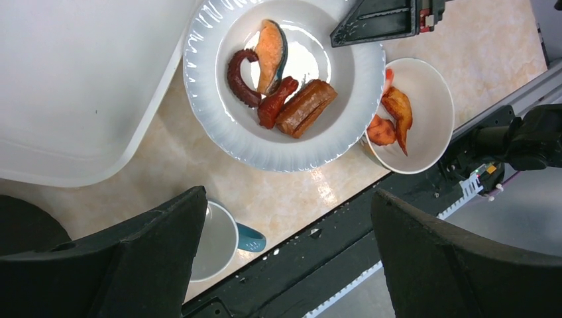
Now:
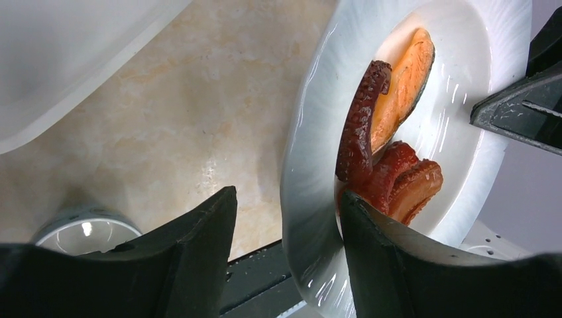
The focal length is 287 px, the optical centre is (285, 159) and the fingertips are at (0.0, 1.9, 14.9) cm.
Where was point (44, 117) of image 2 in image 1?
[133, 139]
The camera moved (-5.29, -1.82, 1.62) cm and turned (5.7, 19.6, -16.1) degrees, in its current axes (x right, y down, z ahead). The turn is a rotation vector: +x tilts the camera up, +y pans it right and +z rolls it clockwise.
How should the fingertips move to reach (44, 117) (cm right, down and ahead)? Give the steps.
In image 1: (133, 139)
Lens distortion: small
Without the rotation = (133, 139) rotated by (-5.7, -19.6, 16.1) degrees = (-11, 96)
Shift in x = -11 - 44 = -55 px
Pixels from centre = -11 - 285 = -296 px
Depth = (focal length * move right - pixels from centre * move ahead) / shift = (287 * (-5.29) - (-296) * 1.62) / (-55) = (-1518.23 - (-479.52)) / (-55) = -1038.71 / (-55) = 18.9 cm
Right of the camera: about -16.1 cm
Down from the camera: about -2.8 cm
From the fingertips = (right, down, depth) - fingertips = (-16.1, -2.8, 18.9) - (0.0, 1.9, 14.9) = (-16.1, -4.7, 4.0) cm
Between the fingers? no
